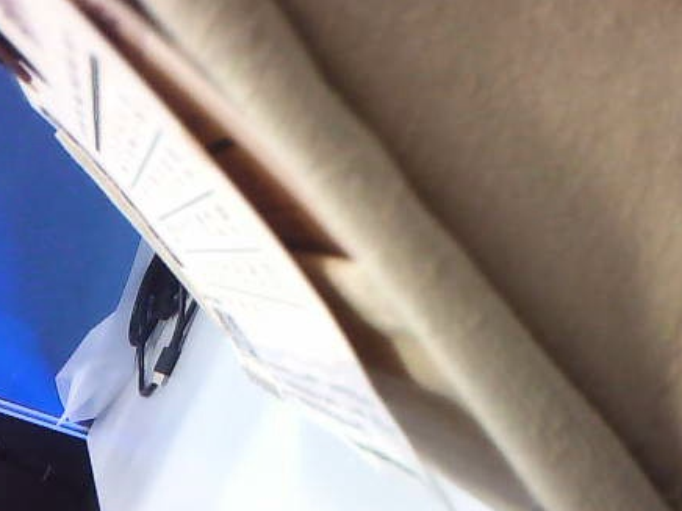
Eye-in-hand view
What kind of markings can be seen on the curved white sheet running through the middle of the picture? It has dark straight lines and rows of faint, blurry print.
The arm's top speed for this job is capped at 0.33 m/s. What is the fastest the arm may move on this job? 0.33 m/s
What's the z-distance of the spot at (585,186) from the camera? The depth is 0.092 m.
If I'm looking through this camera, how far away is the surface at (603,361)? That's 0.091 m.
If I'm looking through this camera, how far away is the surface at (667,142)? The depth is 0.096 m.
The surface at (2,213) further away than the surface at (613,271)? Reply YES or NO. YES.
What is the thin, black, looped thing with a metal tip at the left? A cable with a plug
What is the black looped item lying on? It is lying on a white, plastic-looking sheet or bag.
